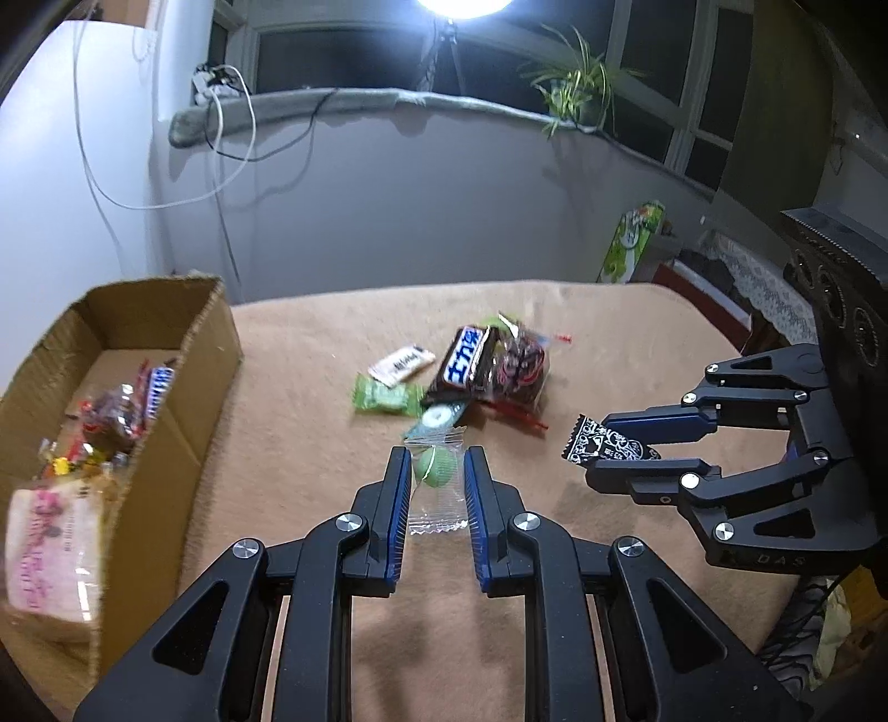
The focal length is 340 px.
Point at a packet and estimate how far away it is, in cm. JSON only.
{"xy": [371, 394], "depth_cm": 20.8}
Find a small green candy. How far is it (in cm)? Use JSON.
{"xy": [436, 465], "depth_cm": 12.3}
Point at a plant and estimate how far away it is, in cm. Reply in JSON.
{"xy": [571, 89], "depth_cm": 48.0}
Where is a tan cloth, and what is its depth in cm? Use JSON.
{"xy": [439, 650], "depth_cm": 11.2}
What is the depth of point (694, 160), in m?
1.36
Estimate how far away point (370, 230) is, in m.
0.65
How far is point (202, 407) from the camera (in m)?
0.15
